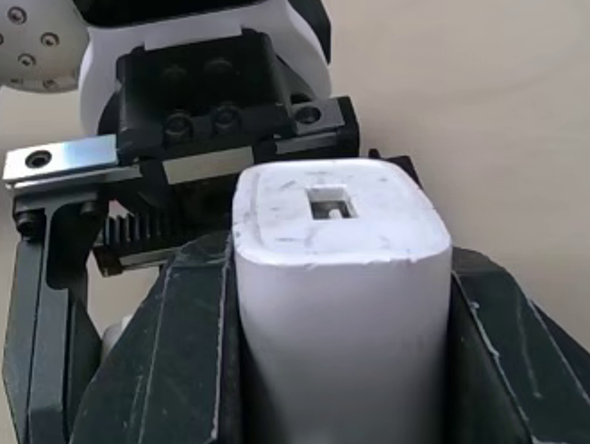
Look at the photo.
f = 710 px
[INFO] pixel (56, 153) distance to camera: 14 cm
[INFO] the white charger at (340, 319) camera depth: 7 cm
[INFO] nearest to cam (pixel (40, 47)|pixel (77, 351)): pixel (77, 351)
[INFO] nearer the camera, pixel (222, 308) or pixel (120, 77): pixel (222, 308)
[INFO] pixel (458, 351) observed depth: 7 cm
[INFO] pixel (387, 228) distance from lens: 7 cm
